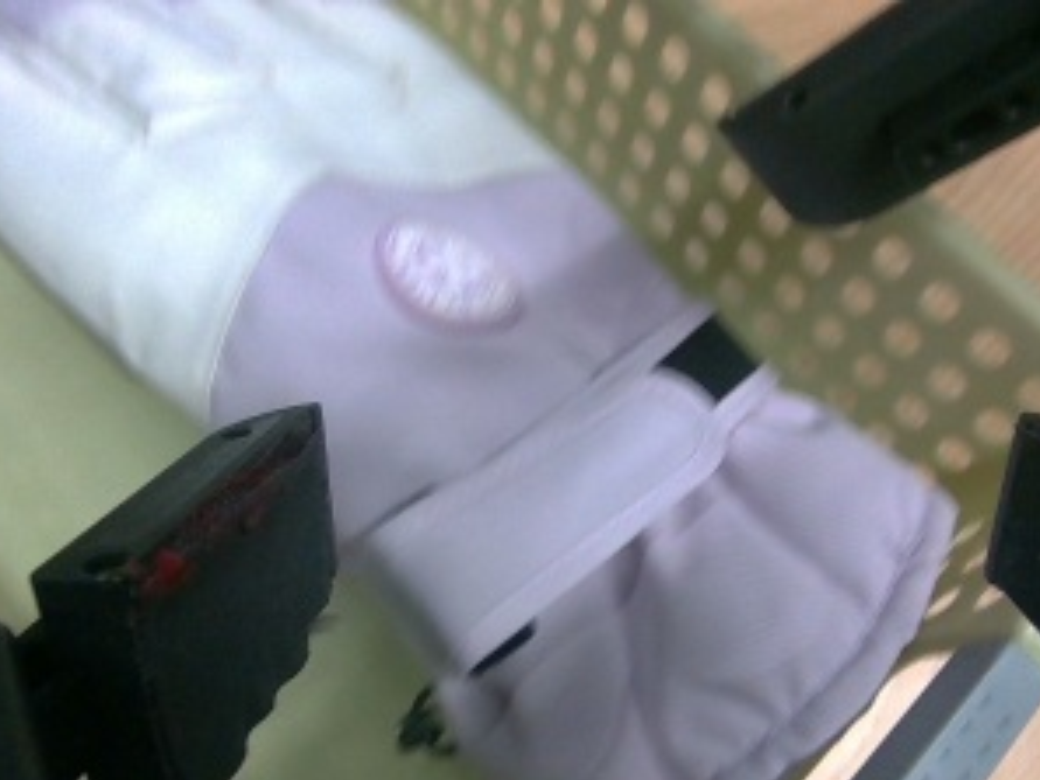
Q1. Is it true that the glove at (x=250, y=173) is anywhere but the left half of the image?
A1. No.

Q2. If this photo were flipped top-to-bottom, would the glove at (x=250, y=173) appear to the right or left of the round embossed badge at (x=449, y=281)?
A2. Left.

